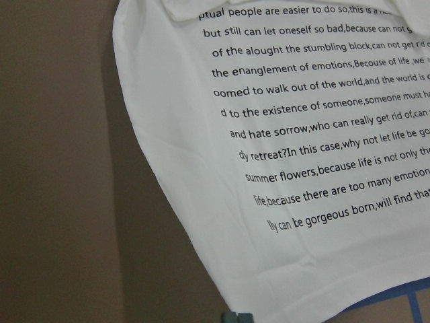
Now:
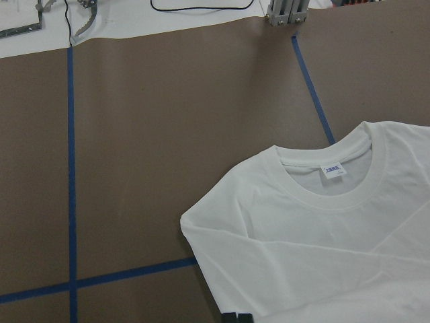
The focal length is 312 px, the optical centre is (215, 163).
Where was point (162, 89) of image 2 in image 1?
out of view
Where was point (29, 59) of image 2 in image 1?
out of view
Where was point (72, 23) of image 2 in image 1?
out of view
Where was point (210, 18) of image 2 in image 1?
out of view
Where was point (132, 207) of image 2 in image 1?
out of view
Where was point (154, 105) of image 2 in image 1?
out of view
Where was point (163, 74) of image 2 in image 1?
out of view
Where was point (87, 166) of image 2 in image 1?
out of view
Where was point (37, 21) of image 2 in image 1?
out of view
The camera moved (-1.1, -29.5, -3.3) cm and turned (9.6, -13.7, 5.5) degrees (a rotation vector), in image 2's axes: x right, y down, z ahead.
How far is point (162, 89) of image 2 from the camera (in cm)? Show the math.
Match in image 1: out of view, so can't triangulate
Depth ≈ 52.6 cm
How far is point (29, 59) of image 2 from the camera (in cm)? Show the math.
Match in image 1: out of view, so can't triangulate
Depth ≈ 55.2 cm
